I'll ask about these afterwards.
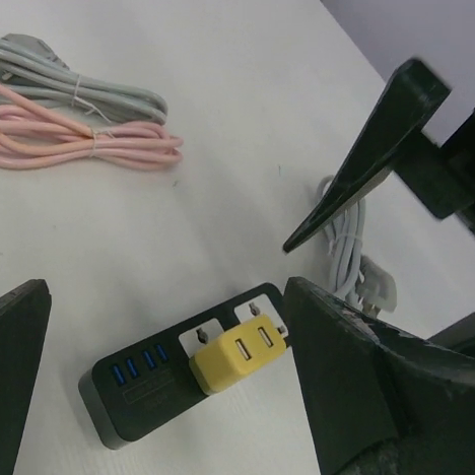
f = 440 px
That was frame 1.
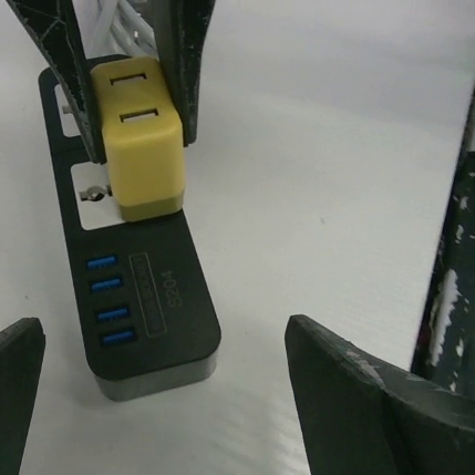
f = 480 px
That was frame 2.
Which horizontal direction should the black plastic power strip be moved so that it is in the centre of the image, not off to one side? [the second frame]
right
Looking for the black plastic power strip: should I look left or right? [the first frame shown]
left
